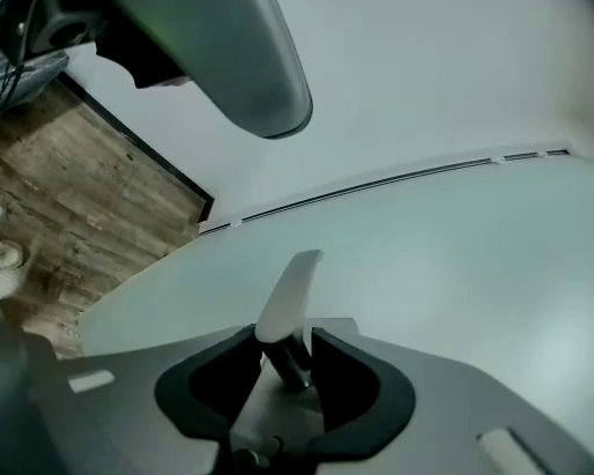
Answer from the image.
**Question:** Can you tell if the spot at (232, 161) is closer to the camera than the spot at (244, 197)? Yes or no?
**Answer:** Yes

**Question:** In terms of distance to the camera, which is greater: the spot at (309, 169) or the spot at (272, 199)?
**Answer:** The spot at (272, 199)

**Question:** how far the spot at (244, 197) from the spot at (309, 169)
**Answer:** Roughly 43.6 centimeters

